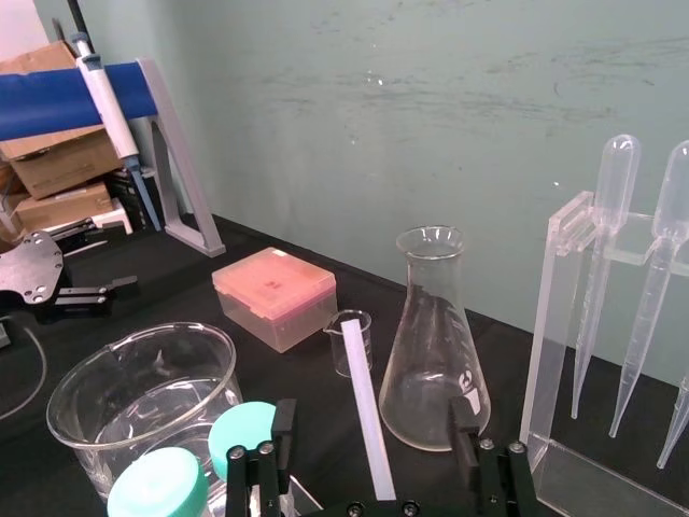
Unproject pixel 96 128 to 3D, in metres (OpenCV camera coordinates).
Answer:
(-0.962, -0.521, 1.600)

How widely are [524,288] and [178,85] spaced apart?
1.168 metres

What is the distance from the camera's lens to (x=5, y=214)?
1638 mm

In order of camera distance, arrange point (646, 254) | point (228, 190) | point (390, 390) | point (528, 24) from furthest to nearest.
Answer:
point (228, 190), point (528, 24), point (390, 390), point (646, 254)

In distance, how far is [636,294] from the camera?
543 mm

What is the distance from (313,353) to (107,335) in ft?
0.834

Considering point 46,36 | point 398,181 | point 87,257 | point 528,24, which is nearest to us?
point 528,24

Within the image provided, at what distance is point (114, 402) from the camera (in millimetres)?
255

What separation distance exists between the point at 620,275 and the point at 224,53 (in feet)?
3.263

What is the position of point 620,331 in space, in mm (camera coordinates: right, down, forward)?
(371, 90, 574)

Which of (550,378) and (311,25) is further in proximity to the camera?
(311,25)

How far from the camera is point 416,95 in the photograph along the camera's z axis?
70.2cm

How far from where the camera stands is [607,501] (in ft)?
0.831

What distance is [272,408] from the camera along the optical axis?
0.188 m

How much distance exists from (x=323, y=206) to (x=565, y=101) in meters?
0.580

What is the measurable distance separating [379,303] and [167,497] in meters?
0.346

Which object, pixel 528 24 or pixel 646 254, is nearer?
pixel 646 254

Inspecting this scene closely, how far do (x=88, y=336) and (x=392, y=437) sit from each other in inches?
14.78

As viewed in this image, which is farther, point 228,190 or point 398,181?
point 228,190

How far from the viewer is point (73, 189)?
1637mm

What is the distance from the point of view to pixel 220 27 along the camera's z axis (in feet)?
3.357

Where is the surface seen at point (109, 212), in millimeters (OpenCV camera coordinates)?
(-927, -204, 1629)

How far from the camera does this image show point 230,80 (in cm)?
107.8
